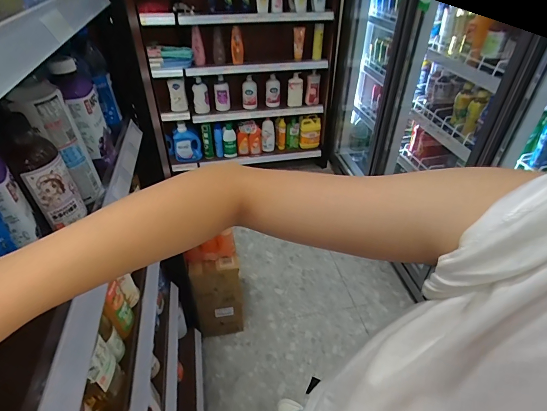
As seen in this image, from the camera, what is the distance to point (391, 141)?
227.2 centimetres

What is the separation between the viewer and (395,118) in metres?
2.03

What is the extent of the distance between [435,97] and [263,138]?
139.6 cm

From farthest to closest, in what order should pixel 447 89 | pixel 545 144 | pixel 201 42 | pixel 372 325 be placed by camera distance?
pixel 201 42 > pixel 372 325 > pixel 447 89 > pixel 545 144

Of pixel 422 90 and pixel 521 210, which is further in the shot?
pixel 422 90

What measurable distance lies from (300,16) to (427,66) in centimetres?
94.9

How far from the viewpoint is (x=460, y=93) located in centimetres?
129.6

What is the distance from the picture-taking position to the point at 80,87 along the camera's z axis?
551 mm

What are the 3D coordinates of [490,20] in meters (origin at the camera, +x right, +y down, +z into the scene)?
(0.716, -0.612, 1.109)

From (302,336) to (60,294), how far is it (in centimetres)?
148.9

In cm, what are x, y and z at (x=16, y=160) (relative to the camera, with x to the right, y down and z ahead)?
(-31.1, -5.5, 40.7)

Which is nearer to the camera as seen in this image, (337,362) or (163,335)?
(163,335)

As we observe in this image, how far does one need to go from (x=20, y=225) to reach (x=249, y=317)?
1397mm

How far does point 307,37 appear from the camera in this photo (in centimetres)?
230.7

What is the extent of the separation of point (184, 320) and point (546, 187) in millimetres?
1339

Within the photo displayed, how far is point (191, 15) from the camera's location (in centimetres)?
200.4

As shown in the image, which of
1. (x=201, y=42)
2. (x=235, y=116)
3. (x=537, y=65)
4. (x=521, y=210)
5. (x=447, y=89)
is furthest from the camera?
(x=235, y=116)

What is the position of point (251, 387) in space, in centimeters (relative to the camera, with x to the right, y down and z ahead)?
(-9.0, 75.3, 139.5)

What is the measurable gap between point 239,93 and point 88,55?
1.92 m

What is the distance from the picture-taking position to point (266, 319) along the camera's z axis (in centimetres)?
164.5

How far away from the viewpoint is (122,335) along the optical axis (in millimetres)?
653

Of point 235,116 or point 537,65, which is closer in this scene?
point 537,65

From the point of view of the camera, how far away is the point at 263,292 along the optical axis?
1.77 metres
